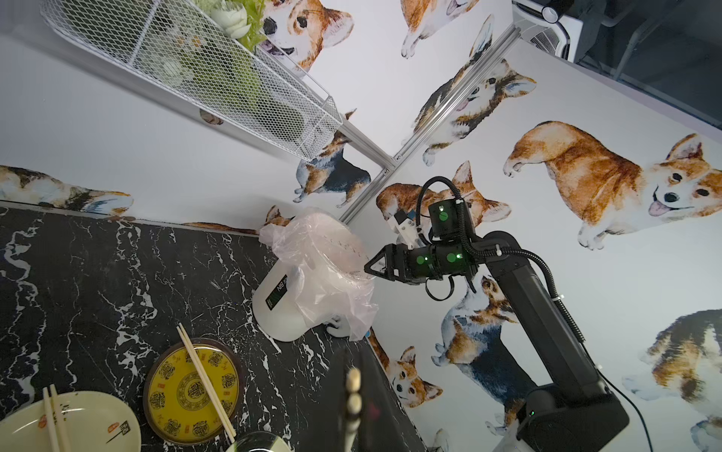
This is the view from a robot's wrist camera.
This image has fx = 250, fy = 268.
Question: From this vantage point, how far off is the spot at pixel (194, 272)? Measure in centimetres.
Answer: 55.1 cm

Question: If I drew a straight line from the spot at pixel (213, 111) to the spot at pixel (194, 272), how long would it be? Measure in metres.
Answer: 0.339 m

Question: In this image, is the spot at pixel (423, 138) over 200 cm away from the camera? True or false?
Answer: false

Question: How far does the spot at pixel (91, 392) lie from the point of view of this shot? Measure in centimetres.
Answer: 31.8 cm

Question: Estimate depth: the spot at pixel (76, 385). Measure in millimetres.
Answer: 325 mm

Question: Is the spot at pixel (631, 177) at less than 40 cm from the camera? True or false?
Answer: false

